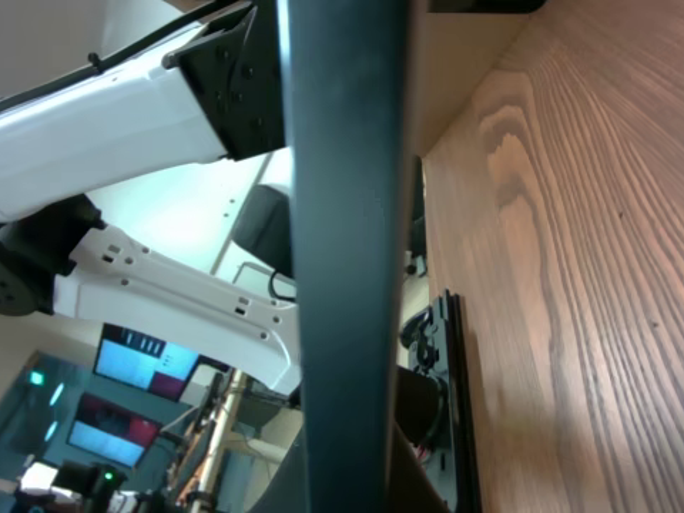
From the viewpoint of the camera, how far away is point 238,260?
3.06 m

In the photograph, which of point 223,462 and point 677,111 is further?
point 223,462

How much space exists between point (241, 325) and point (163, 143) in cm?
16.5

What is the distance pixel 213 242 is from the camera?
300.0 cm

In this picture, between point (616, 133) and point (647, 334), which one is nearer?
point (647, 334)

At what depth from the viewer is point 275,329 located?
365mm

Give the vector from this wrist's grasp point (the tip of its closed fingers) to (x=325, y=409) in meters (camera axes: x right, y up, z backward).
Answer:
(-0.004, 0.018, 0.046)

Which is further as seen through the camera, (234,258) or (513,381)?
(234,258)

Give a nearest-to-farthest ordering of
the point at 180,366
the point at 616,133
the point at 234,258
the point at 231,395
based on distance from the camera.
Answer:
1. the point at 616,133
2. the point at 231,395
3. the point at 180,366
4. the point at 234,258

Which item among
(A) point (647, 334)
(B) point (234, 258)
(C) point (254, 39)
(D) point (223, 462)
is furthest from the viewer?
(B) point (234, 258)

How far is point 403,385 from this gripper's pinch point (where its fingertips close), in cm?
34.8

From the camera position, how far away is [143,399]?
1.89 m

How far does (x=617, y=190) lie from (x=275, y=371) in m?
0.31

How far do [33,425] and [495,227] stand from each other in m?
4.29

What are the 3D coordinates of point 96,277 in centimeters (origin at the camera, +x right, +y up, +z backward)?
(-17.4, -1.5, -32.9)

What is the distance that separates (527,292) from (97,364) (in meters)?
1.74

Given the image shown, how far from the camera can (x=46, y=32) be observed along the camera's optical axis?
8.782ft

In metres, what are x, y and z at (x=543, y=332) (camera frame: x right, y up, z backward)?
(0.168, -0.064, -0.381)

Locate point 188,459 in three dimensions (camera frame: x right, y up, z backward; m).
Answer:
(-0.536, -0.711, -1.624)

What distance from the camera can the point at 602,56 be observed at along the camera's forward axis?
468mm

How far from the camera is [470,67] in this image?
2.361 feet

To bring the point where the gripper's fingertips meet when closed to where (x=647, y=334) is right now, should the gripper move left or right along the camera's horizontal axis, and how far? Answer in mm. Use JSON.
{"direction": "right", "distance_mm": 196}

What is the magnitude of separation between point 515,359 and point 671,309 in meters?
0.14

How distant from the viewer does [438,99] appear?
759 mm

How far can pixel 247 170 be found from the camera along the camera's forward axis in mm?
2808

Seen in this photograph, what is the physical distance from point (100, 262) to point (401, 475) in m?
0.33

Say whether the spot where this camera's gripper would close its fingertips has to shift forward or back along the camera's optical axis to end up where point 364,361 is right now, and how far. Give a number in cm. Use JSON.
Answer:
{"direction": "back", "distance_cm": 4.9}
